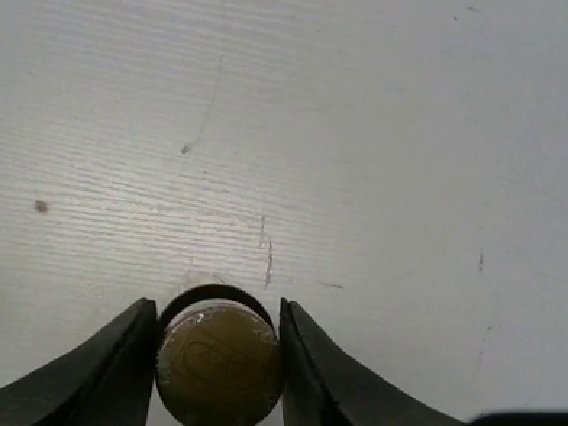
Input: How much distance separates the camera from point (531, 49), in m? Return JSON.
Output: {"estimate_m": 0.310}
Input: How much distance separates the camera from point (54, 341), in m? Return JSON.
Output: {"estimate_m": 0.254}
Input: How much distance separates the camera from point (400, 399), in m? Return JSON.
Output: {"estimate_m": 0.086}
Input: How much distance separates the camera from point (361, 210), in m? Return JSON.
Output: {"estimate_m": 0.285}
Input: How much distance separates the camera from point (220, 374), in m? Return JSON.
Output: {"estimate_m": 0.119}
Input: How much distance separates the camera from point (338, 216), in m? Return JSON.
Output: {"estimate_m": 0.282}
